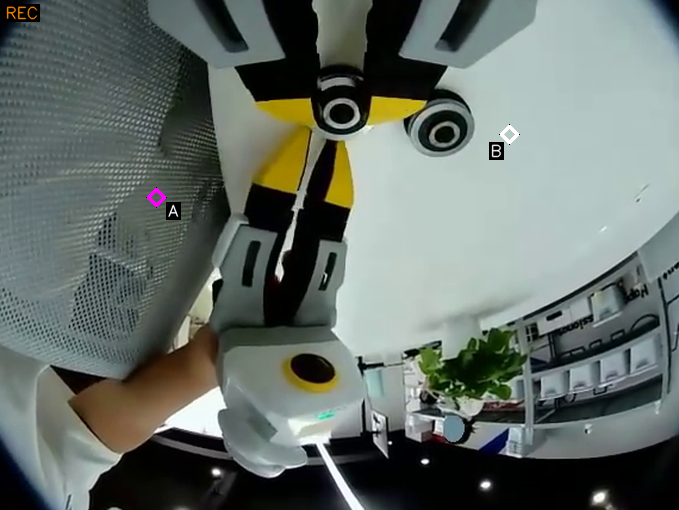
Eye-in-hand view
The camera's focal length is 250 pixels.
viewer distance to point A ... 14.0 centimeters.
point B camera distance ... 14.1 centimeters.
